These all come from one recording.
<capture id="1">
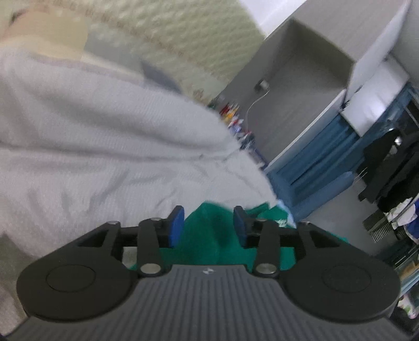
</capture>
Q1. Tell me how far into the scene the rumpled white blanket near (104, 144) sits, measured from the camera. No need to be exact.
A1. 316 mm

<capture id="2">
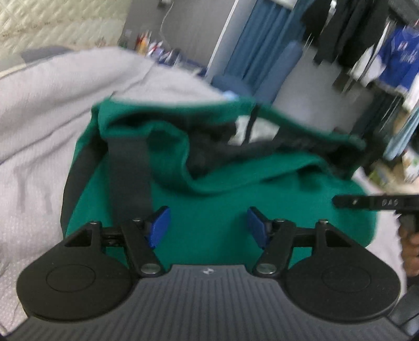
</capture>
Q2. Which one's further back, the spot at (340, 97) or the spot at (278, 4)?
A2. The spot at (340, 97)

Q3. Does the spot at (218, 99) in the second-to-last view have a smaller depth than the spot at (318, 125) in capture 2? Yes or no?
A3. Yes

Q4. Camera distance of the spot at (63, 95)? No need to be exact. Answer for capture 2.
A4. 286 mm

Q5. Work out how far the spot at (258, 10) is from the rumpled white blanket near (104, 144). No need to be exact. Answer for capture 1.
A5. 1134 mm

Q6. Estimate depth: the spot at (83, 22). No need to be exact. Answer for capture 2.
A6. 501 mm

